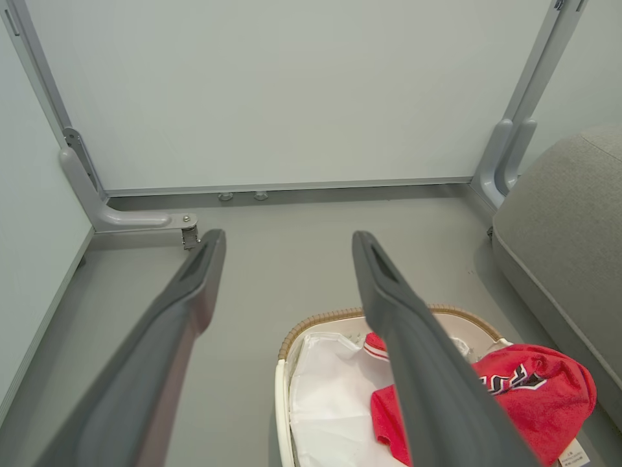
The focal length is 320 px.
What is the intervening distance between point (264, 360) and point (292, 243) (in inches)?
12.33

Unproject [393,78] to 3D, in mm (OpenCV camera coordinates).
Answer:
(176, -333, 707)

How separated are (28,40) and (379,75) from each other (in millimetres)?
694

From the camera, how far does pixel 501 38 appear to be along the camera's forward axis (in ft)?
2.26

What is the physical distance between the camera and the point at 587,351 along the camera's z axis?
487 millimetres

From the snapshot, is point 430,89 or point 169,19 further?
point 430,89

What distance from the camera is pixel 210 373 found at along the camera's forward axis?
52.8 centimetres

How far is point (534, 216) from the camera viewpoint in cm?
57.6

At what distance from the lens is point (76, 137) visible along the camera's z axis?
670 millimetres

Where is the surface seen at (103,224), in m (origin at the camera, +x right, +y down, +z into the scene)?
(-0.469, -0.021, 0.668)

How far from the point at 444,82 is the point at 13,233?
862 millimetres

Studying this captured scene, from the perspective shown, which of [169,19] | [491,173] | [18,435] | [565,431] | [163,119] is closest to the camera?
[565,431]

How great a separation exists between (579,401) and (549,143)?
2.515ft

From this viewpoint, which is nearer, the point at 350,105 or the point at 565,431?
the point at 565,431

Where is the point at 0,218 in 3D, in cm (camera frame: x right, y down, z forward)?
(-43.9, -2.3, 39.4)

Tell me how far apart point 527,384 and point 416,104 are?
0.61 metres

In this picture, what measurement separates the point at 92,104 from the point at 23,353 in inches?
20.22

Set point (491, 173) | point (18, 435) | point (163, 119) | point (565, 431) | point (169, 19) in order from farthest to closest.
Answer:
point (491, 173), point (163, 119), point (169, 19), point (18, 435), point (565, 431)

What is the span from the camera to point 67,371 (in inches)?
19.78

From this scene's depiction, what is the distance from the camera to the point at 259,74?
0.66 meters

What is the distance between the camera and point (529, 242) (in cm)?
58.7

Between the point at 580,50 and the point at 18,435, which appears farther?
the point at 580,50

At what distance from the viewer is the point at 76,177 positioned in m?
0.59
